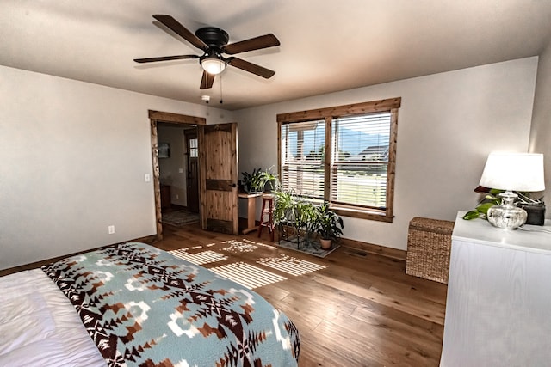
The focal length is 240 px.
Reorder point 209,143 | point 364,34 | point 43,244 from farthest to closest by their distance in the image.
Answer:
point 209,143 > point 43,244 > point 364,34

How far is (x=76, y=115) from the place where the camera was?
341cm

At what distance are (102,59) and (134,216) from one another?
2.42m

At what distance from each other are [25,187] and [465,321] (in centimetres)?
466

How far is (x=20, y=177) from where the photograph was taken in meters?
3.03

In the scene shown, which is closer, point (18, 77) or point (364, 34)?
point (364, 34)

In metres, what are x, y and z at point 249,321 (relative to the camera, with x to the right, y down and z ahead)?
(-0.13, 0.67, 1.18)

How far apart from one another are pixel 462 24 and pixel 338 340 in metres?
2.72

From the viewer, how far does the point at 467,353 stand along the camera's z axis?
4.84ft

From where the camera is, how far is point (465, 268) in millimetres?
1463

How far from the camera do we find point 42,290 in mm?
1377

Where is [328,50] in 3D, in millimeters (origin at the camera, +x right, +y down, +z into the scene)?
(526, -1327, 2418)

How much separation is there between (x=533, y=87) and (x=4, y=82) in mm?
5953

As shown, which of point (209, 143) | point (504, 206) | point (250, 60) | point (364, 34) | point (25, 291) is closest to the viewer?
point (25, 291)

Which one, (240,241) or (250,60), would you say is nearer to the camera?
(250,60)

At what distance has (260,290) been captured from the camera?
2.67m

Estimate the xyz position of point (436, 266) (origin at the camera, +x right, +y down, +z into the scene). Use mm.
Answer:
(1889, 982, 2861)

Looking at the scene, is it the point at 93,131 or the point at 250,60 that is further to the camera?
the point at 93,131

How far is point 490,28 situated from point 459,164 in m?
1.56

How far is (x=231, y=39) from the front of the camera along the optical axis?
2.21 m

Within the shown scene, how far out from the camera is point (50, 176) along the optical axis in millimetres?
3240

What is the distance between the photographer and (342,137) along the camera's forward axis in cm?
399

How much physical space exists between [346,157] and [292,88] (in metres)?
1.40
